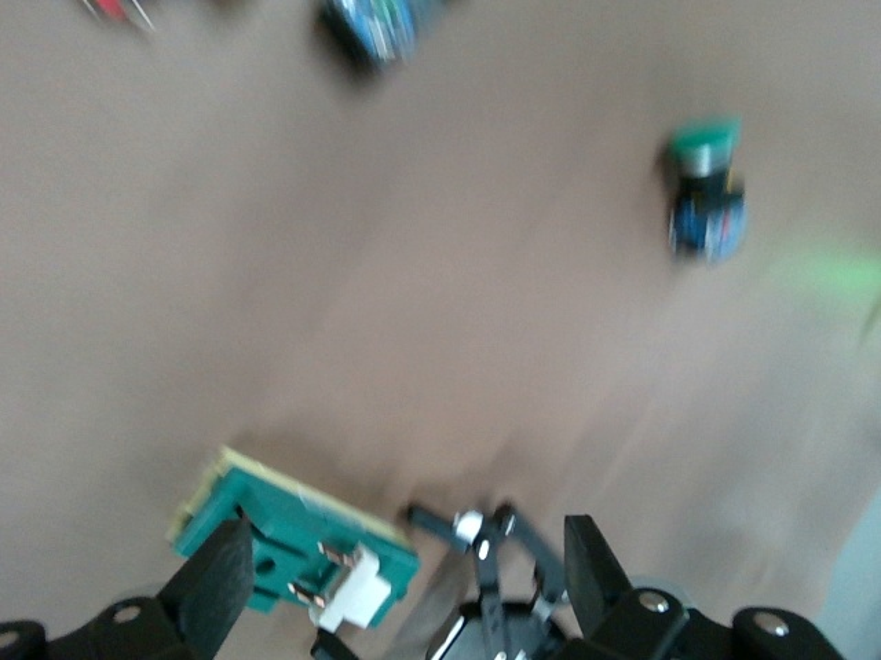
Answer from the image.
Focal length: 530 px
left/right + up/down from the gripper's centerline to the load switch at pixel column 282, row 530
5.8 centimetres to the left / 3.4 centimetres down

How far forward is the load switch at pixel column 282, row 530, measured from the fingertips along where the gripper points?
6.3 centimetres

